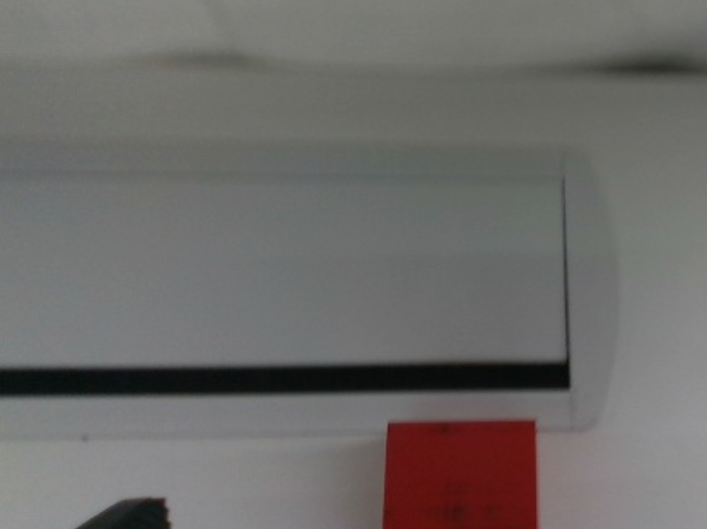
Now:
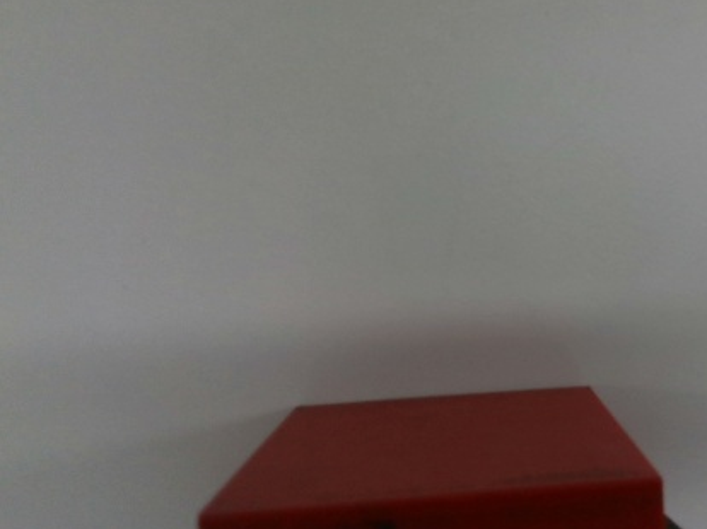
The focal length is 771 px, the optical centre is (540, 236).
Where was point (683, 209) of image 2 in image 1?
out of view
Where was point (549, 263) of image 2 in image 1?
out of view
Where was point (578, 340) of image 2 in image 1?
out of view
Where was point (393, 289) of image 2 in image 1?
out of view
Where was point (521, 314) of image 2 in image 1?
out of view
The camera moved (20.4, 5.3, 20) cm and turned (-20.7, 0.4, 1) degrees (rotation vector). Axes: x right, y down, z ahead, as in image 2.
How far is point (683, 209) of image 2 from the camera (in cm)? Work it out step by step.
Match in image 1: out of view, so can't triangulate
Depth ≈ 12.9 cm
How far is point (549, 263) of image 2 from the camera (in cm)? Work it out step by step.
Match in image 1: out of view, so can't triangulate
Depth ≈ 13.2 cm
